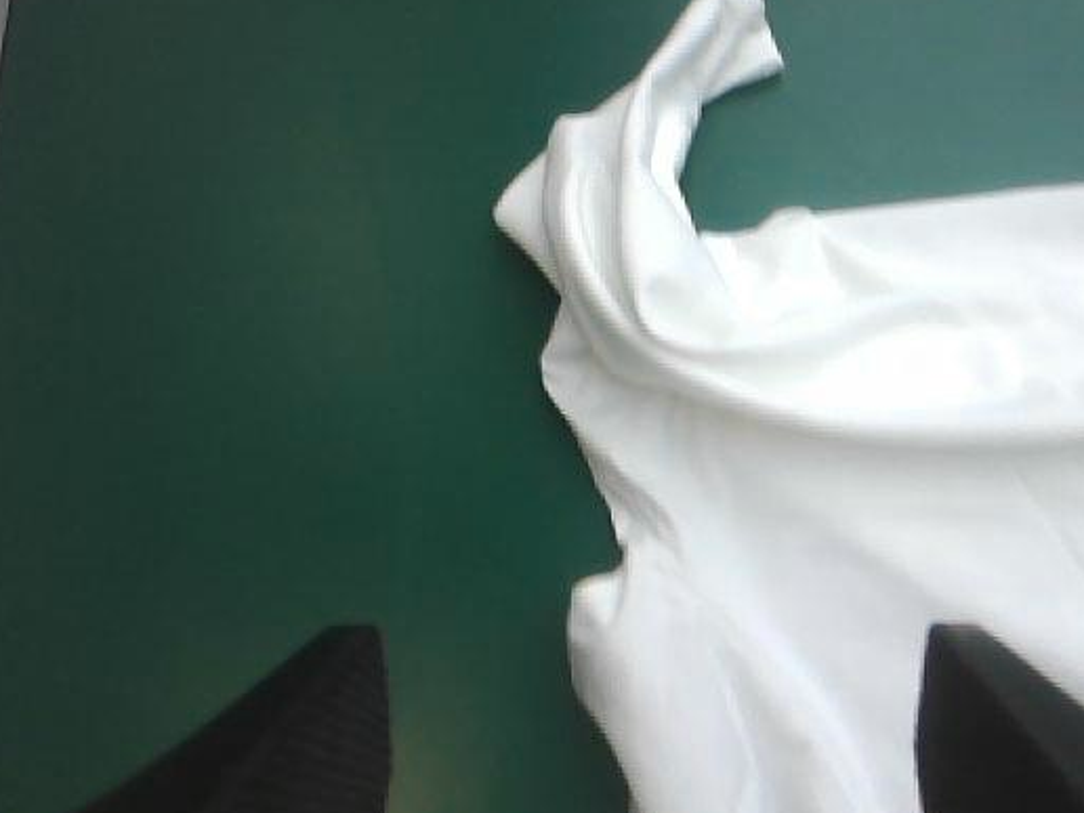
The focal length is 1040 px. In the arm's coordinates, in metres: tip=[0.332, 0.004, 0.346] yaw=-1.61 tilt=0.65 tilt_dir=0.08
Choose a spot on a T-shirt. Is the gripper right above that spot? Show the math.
T-shirt: pixel (1024, 412)
Where the gripper would land: (722, 712)
Error right in the picture ≈ 0.117 m
Error up in the picture ≈ 0.106 m
Picture right, in the arm's axes = (cos(yaw), sin(yaw)) = (cos(-1.61), sin(-1.61)) = (-0.039, -0.999)
Picture up, in the arm's axes = (-sin(yaw), cos(yaw)) = (0.999, -0.039)
Move = error right × picture right + error up × picture up = 0.117 × (-0.039, -0.999) + 0.106 × (0.999, -0.039) = (0.101, -0.121) m
Target = tip + move = (0.332, 0.004) + (0.101, -0.121) = (0.433, -0.117) m
Length of the move = √(0.101² + (-0.121)²) = 0.158 m
Lined up (within 0.02 m)? 0.158 ≥ 0.02, so no
